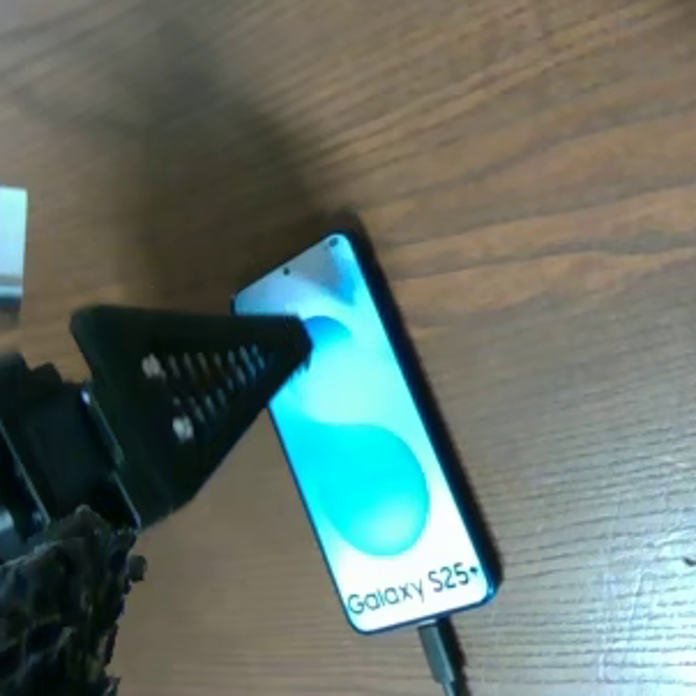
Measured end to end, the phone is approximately 156 millimetres.
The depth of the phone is 303 millimetres.
